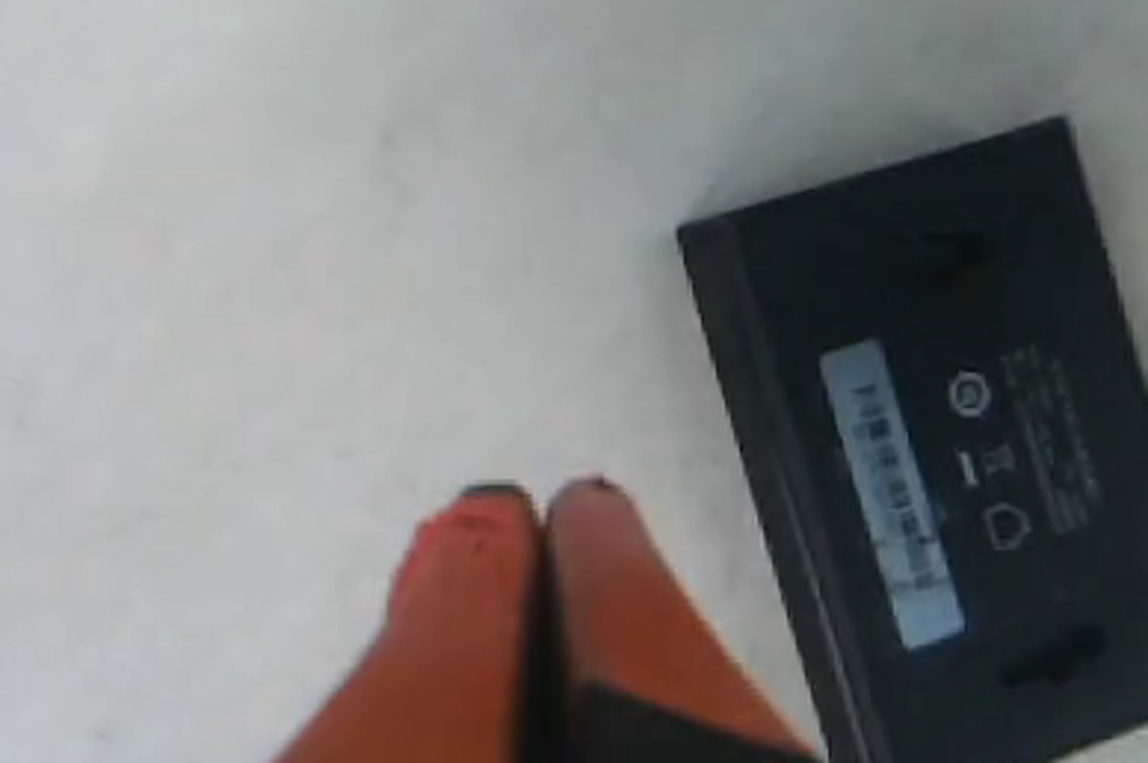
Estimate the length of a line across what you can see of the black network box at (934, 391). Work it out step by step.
Actual size ≈ 8.0 cm
Edges: (870, 177), (1046, 760)
Size in the image = sqrt((1046 - 870)^2 + (760 - 177)^2) = 609 px
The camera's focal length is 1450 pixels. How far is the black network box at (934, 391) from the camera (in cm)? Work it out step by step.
Distance from the camera = focal length * actual size / size in the image = 1450 * 8.0 / 609 = 19.0 cm
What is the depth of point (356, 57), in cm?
20.3
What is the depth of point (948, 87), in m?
0.223
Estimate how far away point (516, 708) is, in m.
0.085
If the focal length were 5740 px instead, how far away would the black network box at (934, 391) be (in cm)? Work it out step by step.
Distance from the camera = focal length * actual size / size in the image = 5740 * 8.0 / 609 = 75.4 cm
